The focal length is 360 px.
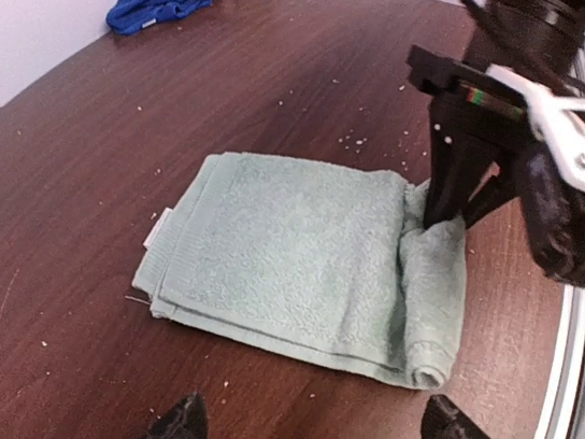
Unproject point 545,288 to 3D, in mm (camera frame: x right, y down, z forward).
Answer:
(167, 45, 196)

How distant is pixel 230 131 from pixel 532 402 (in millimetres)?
303

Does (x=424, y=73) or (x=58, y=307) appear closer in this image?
(x=424, y=73)

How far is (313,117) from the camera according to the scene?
12.38 inches

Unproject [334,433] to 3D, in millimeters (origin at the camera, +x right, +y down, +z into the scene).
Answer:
(20, 107, 159)

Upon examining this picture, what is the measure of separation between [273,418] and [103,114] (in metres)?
0.34

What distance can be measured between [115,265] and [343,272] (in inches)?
6.06

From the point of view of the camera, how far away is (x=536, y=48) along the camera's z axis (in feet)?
0.42

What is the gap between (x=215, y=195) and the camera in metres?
0.24

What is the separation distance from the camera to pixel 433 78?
0.496 feet

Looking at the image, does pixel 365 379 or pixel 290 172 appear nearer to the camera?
pixel 365 379

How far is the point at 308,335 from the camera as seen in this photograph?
7.17 inches

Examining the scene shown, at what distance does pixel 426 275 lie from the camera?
172 mm

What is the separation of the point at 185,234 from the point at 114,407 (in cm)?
11.4

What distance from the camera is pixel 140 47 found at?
0.46 m

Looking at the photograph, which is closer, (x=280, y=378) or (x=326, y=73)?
(x=280, y=378)

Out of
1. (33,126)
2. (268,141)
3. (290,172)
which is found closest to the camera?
(290,172)

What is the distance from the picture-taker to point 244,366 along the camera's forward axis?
184 mm

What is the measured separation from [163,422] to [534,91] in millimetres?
162

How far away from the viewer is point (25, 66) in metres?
0.43

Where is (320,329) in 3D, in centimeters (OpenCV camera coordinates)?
(1.5, 5.8, 18.3)

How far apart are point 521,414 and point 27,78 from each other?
27.40 inches

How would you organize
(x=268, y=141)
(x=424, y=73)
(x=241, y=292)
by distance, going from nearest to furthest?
(x=424, y=73), (x=241, y=292), (x=268, y=141)
